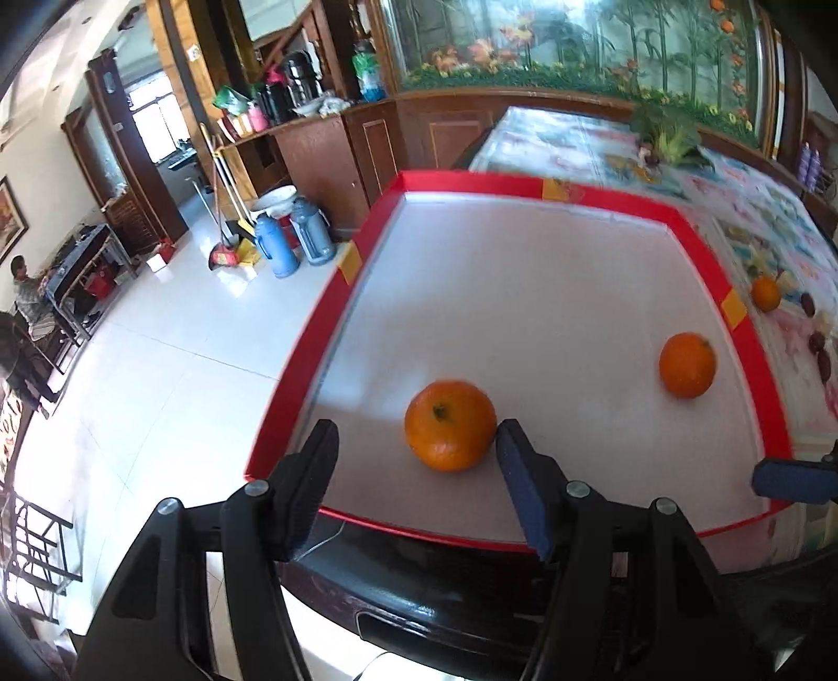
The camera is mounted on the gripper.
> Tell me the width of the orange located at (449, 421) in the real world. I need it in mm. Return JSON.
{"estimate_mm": 32}
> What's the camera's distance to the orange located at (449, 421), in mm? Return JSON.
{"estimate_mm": 105}
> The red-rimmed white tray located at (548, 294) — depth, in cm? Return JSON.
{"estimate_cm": 17.3}
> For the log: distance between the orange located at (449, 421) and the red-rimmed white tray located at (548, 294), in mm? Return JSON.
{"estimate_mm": 110}
